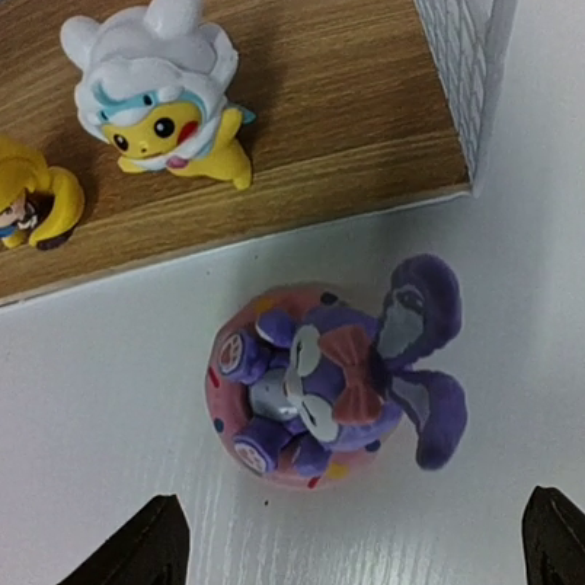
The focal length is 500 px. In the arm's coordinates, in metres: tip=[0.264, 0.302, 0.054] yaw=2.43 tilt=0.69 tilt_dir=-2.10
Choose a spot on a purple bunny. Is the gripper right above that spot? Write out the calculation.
Purple bunny: pixel (332, 381)
Where the gripper would land: (382, 472)
Error right in the picture ≈ -0.006 m
Error up in the picture ≈ 0.029 m
Picture right, in the arm's axes = (cos(yaw), sin(yaw)) = (cos(2.43), sin(2.43)) = (-0.757, 0.653)
Picture up, in the arm's axes = (-sin(yaw), cos(yaw)) = (-0.653, -0.757)
Move = error right × picture right + error up × picture up = -0.006 × (-0.757, 0.653) + 0.029 × (-0.653, -0.757) = (-0.014, -0.026) m
Goal = tip + move = (0.264, 0.302) + (-0.014, -0.026) = (0.250, 0.276) m
Length of the move = √((-0.014)² + (-0.026)²) = 0.030 m
Lined up (within 0.02 m)? 0.030 ≥ 0.02, so no
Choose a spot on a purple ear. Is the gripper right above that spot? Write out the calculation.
Purple ear: pixel (419, 320)
Where the gripper would land: (382, 472)
Error right in the picture ≈ 0.015 m
Error up in the picture ≈ 0.041 m
Picture right, in the arm's axes = (cos(yaw), sin(yaw)) = (cos(2.43), sin(2.43)) = (-0.757, 0.653)
Picture up, in the arm's axes = (-sin(yaw), cos(yaw)) = (-0.653, -0.757)
Move = error right × picture right + error up × picture up = 0.015 × (-0.757, 0.653) + 0.041 × (-0.653, -0.757) = (-0.038, -0.021) m
Goal = tip + move = (0.264, 0.302) + (-0.038, -0.021) = (0.226, 0.281) m
Length of the move = √((-0.038)² + (-0.021)²) = 0.043 m
Lined up (within 0.02 m)? 0.043 ≥ 0.02, so no
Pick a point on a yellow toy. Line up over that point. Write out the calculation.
Yellow toy: pixel (3, 189)
Where the gripper would land: (382, 472)
Error right in the picture ≈ -0.110 m
Error up in the picture ≈ 0.085 m
Picture right, in the arm's axes = (cos(yaw), sin(yaw)) = (cos(2.43), sin(2.43)) = (-0.757, 0.653)
Picture up, in the arm's axes = (-sin(yaw), cos(yaw)) = (-0.653, -0.757)
Move = error right × picture right + error up × picture up = -0.110 × (-0.757, 0.653) + 0.085 × (-0.653, -0.757) = (0.028, -0.136) m
Goal = tip + move = (0.264, 0.302) + (0.028, -0.136) = (0.292, 0.166) m
Length of the move = √(0.028² + (-0.136)²) = 0.139 m
Lined up to begin with (within 0.02 m)? 0.139 ≥ 0.02, so no
